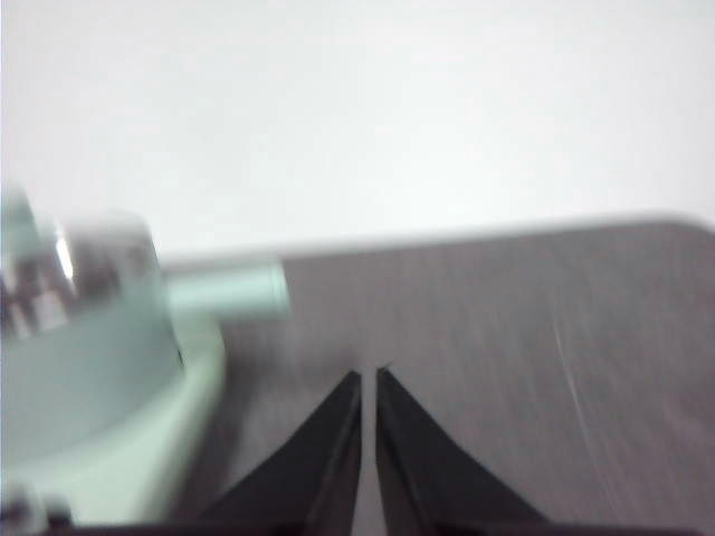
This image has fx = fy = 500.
point (517, 57) distance from lens (centimeters) = 66
lens-to-point (574, 239) distance (centimeters) = 69
depth to point (652, 70) (centimeters) = 66
which farther point (472, 96) vs point (191, 500) = point (472, 96)
Distance (point (488, 75), point (517, 57)) (centimeters) = 4
